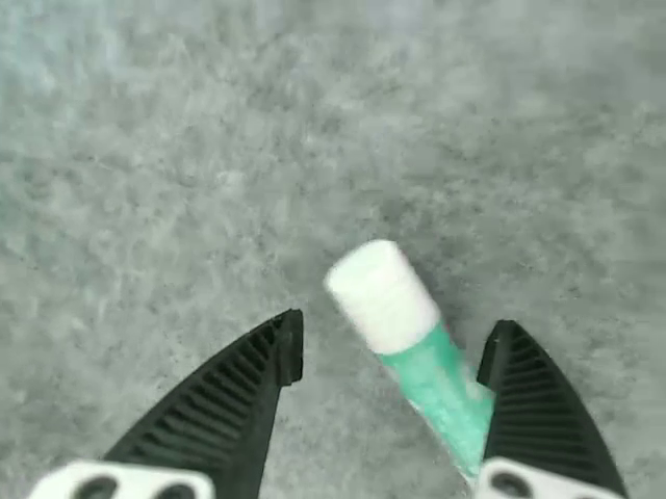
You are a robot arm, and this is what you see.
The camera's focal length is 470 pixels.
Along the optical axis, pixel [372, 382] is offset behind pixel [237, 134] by 2 cm.
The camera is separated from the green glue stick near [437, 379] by 11 cm.
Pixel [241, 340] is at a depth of 11 cm.
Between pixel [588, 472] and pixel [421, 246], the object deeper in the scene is pixel [421, 246].
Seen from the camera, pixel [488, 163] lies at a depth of 11 cm.
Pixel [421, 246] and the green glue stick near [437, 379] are 3 cm apart.
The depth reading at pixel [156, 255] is 12 cm.
